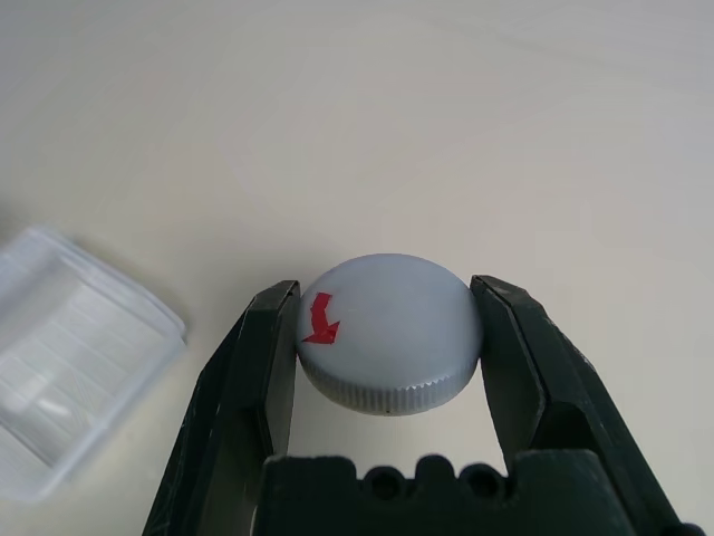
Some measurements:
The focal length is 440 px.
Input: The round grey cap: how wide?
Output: 1.8 in
